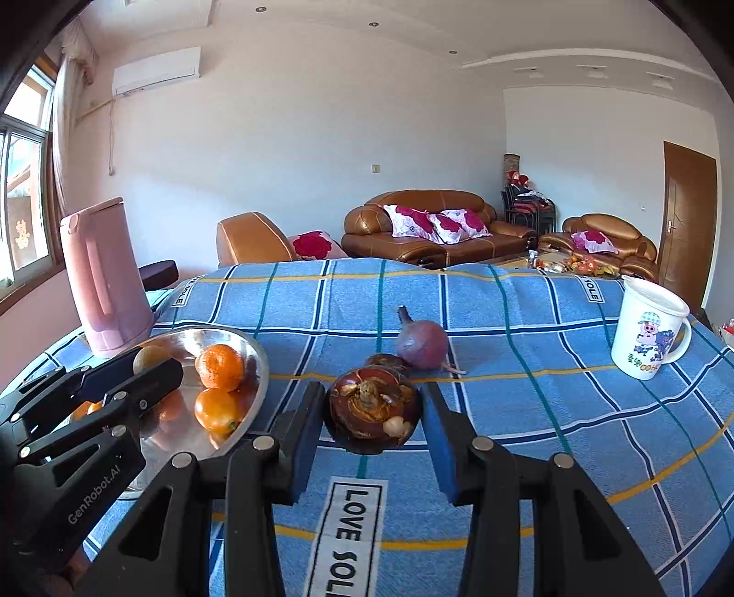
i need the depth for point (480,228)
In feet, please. ~9.0 ft.
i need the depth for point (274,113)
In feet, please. ~6.3 ft.
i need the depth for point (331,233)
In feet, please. ~8.7 ft.
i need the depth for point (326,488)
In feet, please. ~0.5 ft.
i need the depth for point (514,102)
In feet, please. ~10.1 ft.
